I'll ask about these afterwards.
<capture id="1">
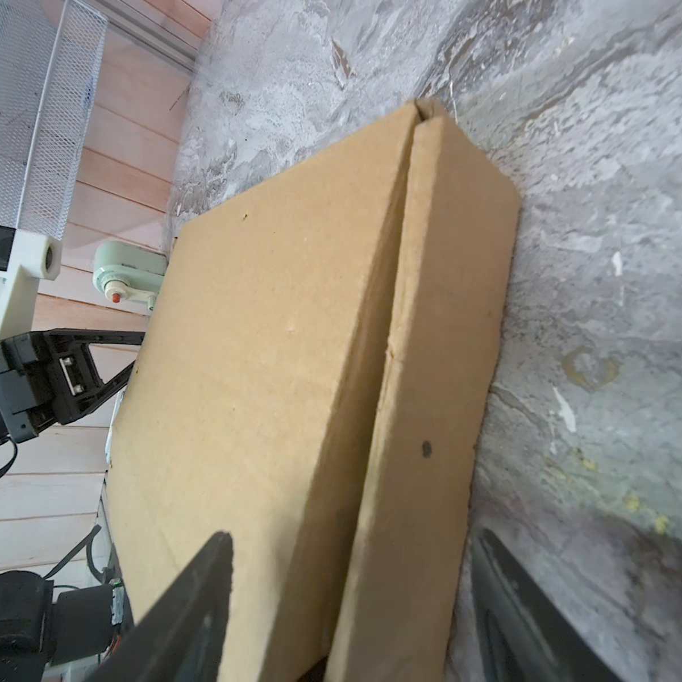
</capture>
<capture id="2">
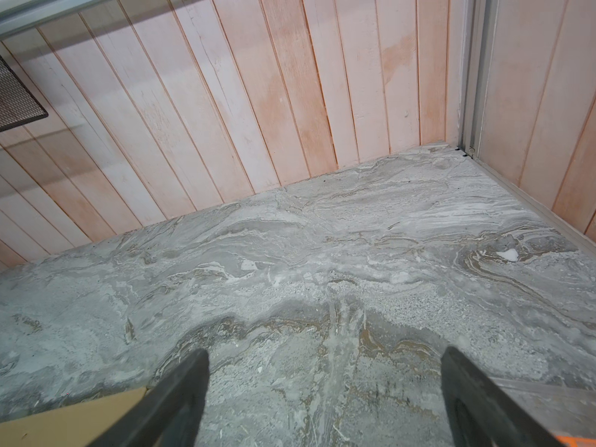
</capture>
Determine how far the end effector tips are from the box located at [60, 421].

0.303 m

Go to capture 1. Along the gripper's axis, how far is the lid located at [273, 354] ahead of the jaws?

0.059 m

